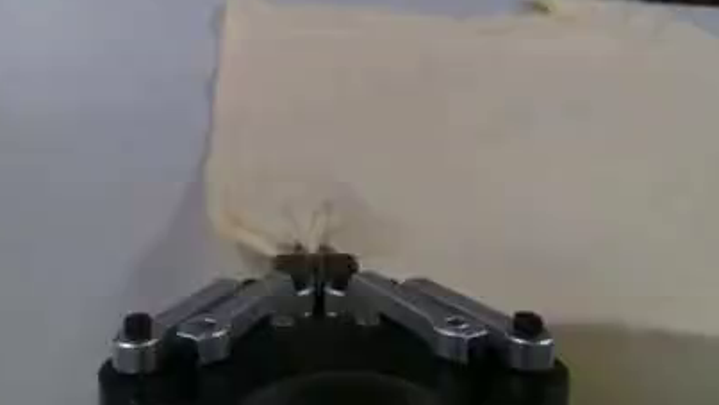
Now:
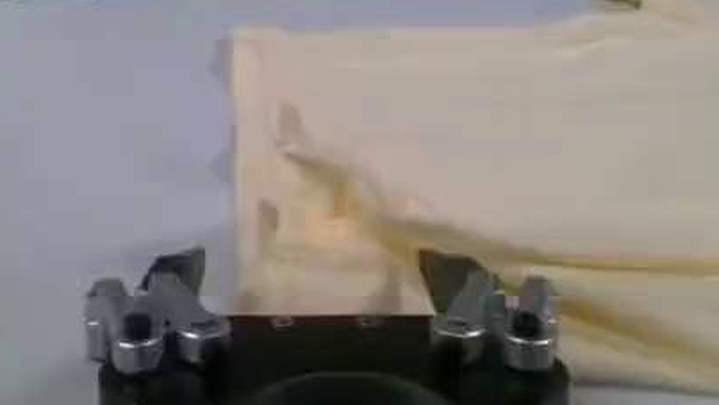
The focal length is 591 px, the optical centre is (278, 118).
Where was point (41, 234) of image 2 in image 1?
[74, 133]
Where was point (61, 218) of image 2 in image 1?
[88, 124]
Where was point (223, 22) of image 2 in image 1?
out of view
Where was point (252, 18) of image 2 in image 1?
out of view
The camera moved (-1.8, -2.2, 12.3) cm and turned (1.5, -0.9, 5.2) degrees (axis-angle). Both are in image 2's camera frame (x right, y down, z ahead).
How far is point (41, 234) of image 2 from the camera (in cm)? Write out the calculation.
Match in image 1: (74, 133)
Lens distortion: small
Corrected for the turn = (74, 133) rotated by (-1.5, 0.9, -5.2) degrees = (87, 166)
Parallax in y = 166 - 234 = -68 px
Pixels from centre = 166 - 118 = 48 px
Depth = (focal length · move down - pixels from centre · move ahead) / parallax = (591 · (-2.2) - 48 · 12.3) / (-68) = (-1300.2 - 590.4) / (-68) = -1890.6 / (-68) = 27.8 cm
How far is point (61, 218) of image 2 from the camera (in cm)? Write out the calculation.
Match in image 1: (88, 124)
Lens distortion: small
Corrected for the turn = (88, 124) rotated by (-1.5, 0.9, -5.2) degrees = (100, 156)
Parallax in y = 156 - 218 = -62 px
Pixels from centre = 156 - 118 = 38 px
Depth = (focal length · move down - pixels from centre · move ahead) / parallax = (591 · (-2.2) - 38 · 12.3) / (-62) = (-1300.2 - 467.4) / (-62) = -1767.6 / (-62) = 28.5 cm
